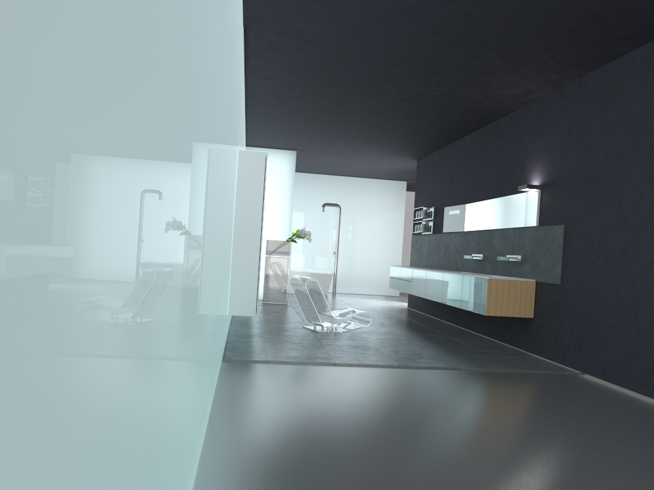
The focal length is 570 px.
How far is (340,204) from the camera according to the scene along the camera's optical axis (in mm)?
18196

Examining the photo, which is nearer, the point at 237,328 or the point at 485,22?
the point at 485,22

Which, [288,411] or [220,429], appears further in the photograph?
[288,411]

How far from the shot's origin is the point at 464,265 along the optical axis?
10.9 meters

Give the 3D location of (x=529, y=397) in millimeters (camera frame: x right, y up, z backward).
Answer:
(1999, -1386, -5583)

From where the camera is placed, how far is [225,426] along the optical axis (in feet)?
13.4

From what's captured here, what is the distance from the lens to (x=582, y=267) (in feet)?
23.3

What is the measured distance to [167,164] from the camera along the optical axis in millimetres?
1366

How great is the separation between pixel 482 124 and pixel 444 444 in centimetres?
754

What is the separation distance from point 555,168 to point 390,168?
27.6ft

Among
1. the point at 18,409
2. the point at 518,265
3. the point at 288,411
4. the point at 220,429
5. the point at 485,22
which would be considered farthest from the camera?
the point at 518,265

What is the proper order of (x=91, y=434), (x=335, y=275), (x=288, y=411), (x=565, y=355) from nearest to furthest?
(x=91, y=434), (x=288, y=411), (x=565, y=355), (x=335, y=275)

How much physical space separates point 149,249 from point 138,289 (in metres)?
0.12

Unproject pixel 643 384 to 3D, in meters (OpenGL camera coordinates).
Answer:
(3.30, -1.33, -5.91)

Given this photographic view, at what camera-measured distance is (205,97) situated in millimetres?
2297

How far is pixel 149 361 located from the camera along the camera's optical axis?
1.28 meters

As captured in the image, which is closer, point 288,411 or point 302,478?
point 302,478

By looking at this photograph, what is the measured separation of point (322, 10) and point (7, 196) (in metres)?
5.95

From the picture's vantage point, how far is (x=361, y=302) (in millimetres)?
15408

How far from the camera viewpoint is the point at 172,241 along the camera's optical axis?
5.07 feet

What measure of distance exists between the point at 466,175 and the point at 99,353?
10.9 metres

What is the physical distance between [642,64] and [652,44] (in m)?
0.22

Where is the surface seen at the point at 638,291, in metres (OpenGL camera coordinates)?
(3.34, -0.36, -6.07)
